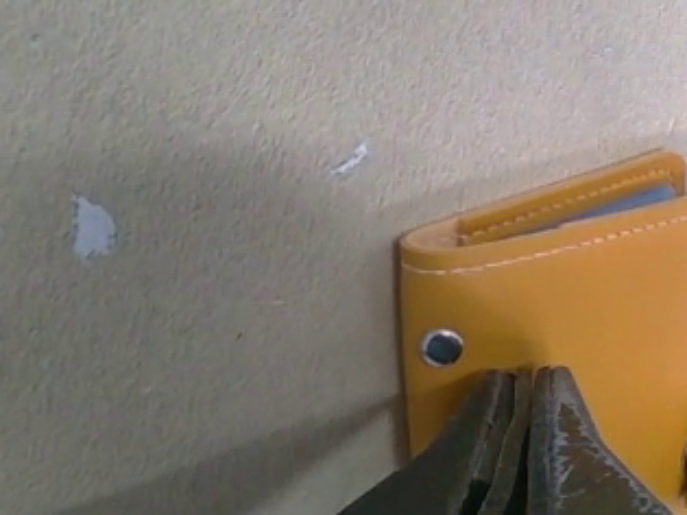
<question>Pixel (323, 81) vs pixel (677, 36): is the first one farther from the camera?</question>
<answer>nope</answer>
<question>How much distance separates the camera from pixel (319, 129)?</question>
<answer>approx. 13.5 cm</answer>
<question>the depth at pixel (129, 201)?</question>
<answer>approx. 12.3 cm</answer>
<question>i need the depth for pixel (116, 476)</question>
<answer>approx. 13.2 cm</answer>
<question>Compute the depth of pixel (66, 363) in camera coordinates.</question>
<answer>approx. 12.4 cm</answer>
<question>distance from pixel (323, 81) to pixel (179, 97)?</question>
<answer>approx. 2.0 cm</answer>
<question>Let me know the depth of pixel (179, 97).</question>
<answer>approx. 12.3 cm</answer>
